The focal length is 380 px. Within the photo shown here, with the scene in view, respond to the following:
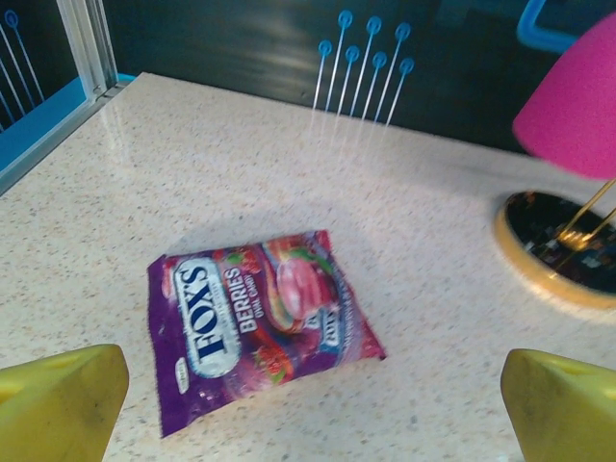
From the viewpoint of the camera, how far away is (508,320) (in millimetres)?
339

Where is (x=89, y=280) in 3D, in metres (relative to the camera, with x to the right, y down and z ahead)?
(-0.179, 0.041, 0.305)

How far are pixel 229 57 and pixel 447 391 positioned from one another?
48.8 centimetres

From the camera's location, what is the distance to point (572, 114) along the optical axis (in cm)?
24.2

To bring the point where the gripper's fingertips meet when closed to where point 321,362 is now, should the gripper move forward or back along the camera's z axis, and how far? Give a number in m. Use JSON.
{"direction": "forward", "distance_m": 0.175}

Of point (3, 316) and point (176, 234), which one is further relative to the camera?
point (176, 234)

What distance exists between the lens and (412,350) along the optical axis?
0.999 ft

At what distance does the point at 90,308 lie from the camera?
0.947 ft

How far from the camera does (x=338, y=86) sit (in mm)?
528

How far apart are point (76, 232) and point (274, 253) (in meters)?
0.185

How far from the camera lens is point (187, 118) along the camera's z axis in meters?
0.486

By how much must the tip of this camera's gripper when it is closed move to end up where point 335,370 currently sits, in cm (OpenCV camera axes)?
(2.0, 7.2, 19.1)

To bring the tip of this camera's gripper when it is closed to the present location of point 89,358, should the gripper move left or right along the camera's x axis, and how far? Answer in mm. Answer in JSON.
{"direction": "left", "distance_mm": 49}

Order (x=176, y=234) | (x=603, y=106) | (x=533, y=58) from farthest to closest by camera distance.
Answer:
(x=533, y=58) → (x=176, y=234) → (x=603, y=106)

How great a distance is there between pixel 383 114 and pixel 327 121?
8.5 centimetres

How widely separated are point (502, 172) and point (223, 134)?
37.7 cm

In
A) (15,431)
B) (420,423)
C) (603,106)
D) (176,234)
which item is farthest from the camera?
(176,234)

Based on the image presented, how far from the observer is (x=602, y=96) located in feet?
0.746

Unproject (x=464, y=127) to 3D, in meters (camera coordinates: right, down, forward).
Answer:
(0.227, -0.149, 0.541)

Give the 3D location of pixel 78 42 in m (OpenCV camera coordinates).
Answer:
(-0.311, -0.255, 0.503)

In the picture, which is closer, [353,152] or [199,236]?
[199,236]

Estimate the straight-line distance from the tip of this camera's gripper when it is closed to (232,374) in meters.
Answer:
0.172

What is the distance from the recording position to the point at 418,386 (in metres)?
0.284

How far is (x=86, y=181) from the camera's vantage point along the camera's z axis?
382mm

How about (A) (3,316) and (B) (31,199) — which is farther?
(B) (31,199)

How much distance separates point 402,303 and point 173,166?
28.5cm

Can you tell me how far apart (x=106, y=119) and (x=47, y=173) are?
11.3 centimetres
